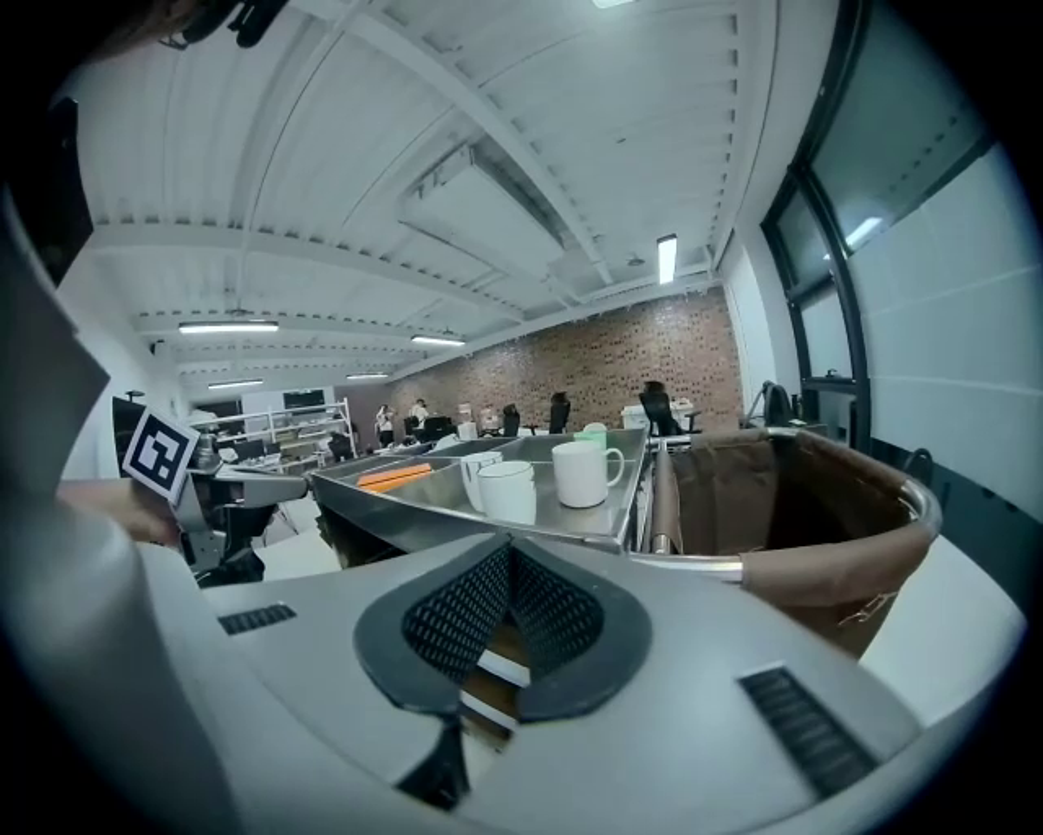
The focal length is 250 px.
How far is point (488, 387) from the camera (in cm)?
500.3
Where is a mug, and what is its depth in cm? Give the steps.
Pixel: (506, 485)
Edge pixels: (479, 493), (535, 493)
Size in the image = 535 − 479 = 56 px
True size ≈ 7.3 cm
Depth = focal length × true size / size in the image = 250 × 7.3 / 56 = 32.6 cm
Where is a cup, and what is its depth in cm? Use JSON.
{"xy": [473, 462], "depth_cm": 39.5}
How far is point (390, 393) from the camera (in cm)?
541.4
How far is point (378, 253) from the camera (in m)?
2.061
